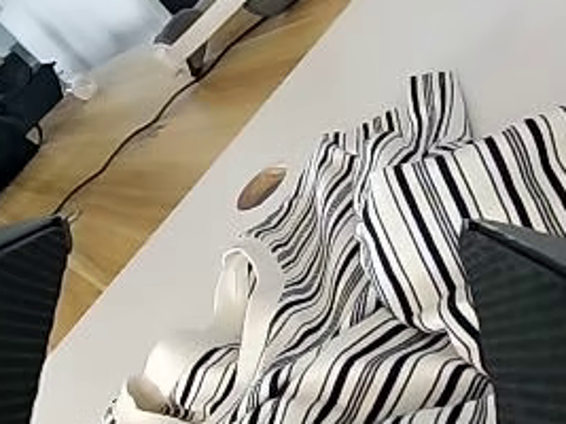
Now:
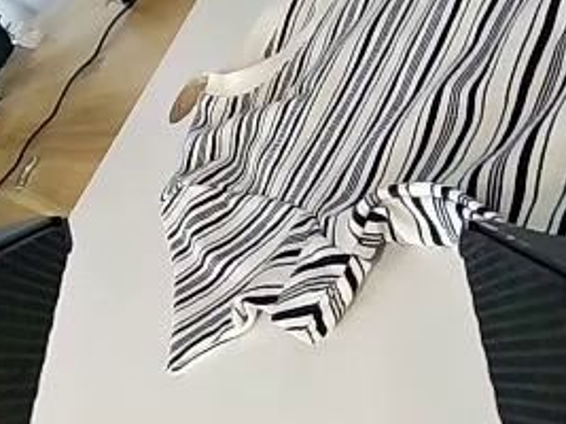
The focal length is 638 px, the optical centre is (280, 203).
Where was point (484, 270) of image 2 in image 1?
on the gripper
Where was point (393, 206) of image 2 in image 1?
hidden
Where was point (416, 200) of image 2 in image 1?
hidden
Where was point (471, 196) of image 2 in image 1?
out of view
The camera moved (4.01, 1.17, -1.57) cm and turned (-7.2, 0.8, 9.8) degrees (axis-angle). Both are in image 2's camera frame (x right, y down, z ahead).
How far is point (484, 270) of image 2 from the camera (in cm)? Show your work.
Match in image 1: it moves with the camera, so can't triangulate
Depth ≈ 9.5 cm
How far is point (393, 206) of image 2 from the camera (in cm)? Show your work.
Match in image 1: hidden, so can't triangulate
Depth ≈ 21.8 cm
